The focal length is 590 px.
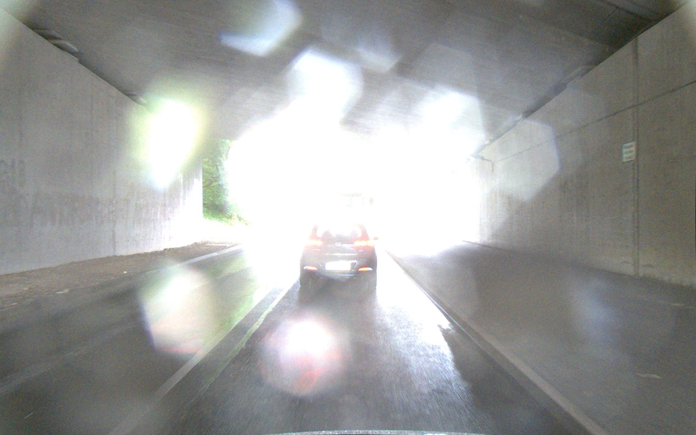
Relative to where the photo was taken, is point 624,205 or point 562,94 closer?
point 624,205

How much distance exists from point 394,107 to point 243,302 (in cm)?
1310

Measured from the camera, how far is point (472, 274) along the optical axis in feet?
47.2

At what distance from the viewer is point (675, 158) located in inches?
468

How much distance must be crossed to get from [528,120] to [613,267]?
26.6ft

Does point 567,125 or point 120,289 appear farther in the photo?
point 567,125

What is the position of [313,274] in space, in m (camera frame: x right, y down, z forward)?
(-0.84, 1.21, 12.23)

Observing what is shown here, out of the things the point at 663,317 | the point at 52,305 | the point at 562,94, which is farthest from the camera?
the point at 562,94

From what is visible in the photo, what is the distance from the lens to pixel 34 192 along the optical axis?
13.7m

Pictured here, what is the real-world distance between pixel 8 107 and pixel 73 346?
8.10 m

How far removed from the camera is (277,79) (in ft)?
62.0

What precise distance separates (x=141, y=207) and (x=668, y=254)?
652 inches

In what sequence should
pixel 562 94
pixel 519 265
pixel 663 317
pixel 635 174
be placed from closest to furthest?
pixel 663 317 < pixel 635 174 < pixel 519 265 < pixel 562 94

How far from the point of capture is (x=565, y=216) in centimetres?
1778

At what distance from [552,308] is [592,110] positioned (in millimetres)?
8549

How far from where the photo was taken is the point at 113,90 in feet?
60.4

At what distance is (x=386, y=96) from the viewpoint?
20573 millimetres

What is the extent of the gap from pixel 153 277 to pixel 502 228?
15517mm

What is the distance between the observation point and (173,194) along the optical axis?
24.7 metres

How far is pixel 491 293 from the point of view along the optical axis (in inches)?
423

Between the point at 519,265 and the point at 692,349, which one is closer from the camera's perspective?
the point at 692,349

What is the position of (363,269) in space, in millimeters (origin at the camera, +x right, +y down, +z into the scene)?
(203, 1108, 12254)

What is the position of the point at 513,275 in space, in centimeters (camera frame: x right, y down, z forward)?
(382, 140, 1394)
